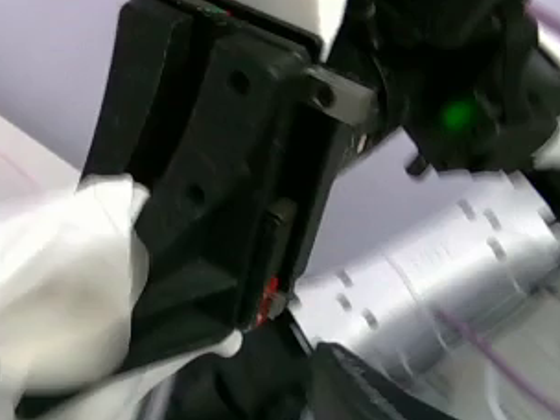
If I'm looking through this camera, how far away is the spot at pixel (198, 41)?
A. 21 centimeters
B. 46 centimeters
Answer: A
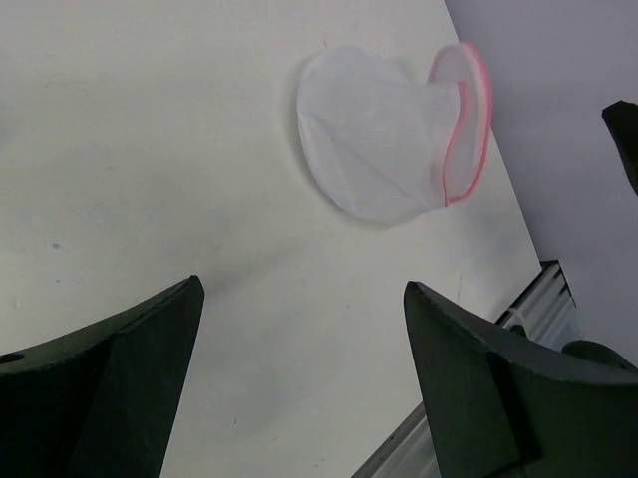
If I'm looking through this camera, how far away is the spot at pixel (575, 236)?
A. 134 centimeters
B. 600 centimeters
C. 63 centimeters
D. 284 centimeters
Answer: C
